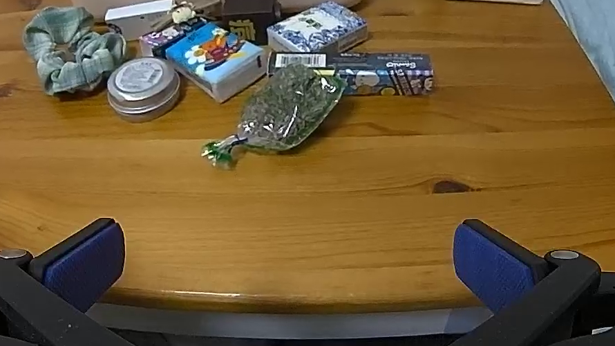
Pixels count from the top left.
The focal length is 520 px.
Name the wider object in real life: the scrunchie or the round tin @ (145, 87). Answer: the scrunchie
The scrunchie remains still. In the picture, must the round tin @ (145, 87) travel down or up to get to it? Answer: up
which way must the round tin @ (145, 87) travel sideways to end up centred in the photo? Answer: right
